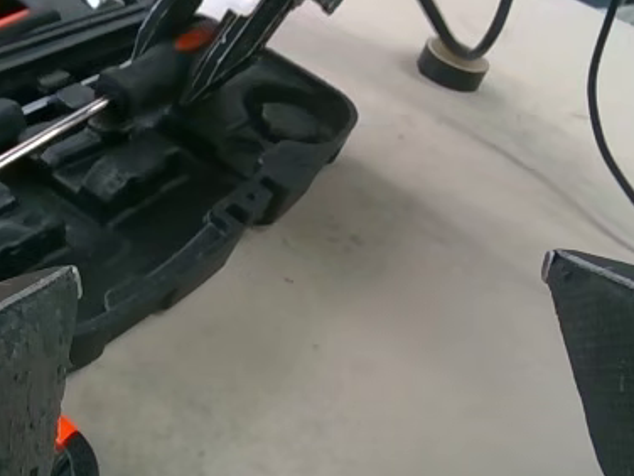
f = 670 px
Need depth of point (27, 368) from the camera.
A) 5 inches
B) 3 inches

B) 3 inches

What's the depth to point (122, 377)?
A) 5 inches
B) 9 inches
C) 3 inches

B) 9 inches

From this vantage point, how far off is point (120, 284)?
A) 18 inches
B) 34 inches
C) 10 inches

C) 10 inches

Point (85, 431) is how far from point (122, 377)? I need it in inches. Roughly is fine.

1 inch.

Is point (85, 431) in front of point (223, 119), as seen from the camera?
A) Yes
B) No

A) Yes

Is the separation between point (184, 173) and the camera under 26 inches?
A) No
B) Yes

B) Yes

